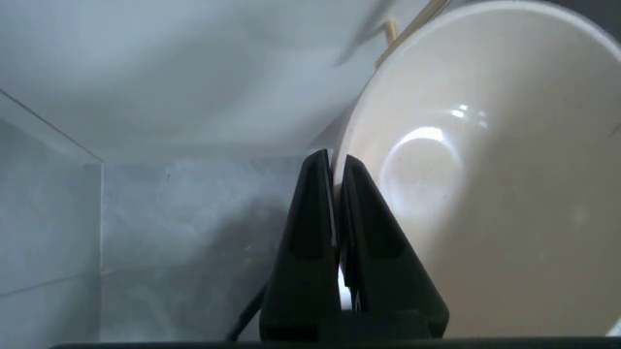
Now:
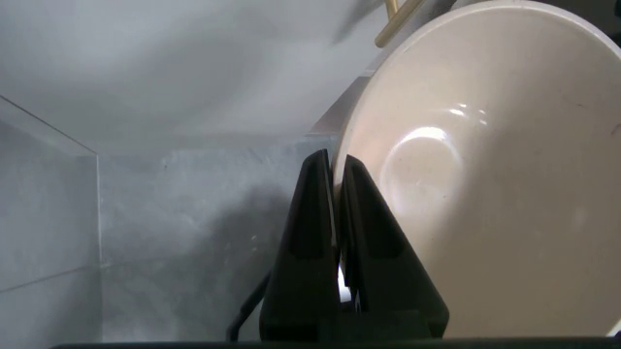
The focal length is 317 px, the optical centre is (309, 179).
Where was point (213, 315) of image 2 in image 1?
[211, 324]
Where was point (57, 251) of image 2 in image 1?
[60, 256]
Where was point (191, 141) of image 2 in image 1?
[195, 150]
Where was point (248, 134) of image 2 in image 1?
[250, 145]
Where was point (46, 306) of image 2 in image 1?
[46, 311]
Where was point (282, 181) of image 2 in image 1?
[281, 192]
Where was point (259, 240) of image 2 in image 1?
[258, 250]
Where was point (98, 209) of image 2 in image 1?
[100, 216]
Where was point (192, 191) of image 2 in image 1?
[193, 200]
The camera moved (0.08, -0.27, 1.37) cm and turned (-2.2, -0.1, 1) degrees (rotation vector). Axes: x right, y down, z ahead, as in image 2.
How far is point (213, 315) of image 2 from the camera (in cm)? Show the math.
Match in image 1: (211, 324)
Lens distortion: small
Without the rotation = (211, 324) rotated by (2.2, 0.1, -1) degrees = (216, 311)
Parallax in y = 311 − 315 = -4 px, too small to triangulate
Depth by eye ≈ 71.3 cm
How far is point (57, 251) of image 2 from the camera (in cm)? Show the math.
Match in image 1: (60, 256)
Lens distortion: small
Without the rotation = (60, 256) rotated by (2.2, 0.1, -1) degrees = (64, 247)
Parallax in x = 64 − 57 = 7 px, too small to triangulate
Depth by eye ≈ 50.9 cm
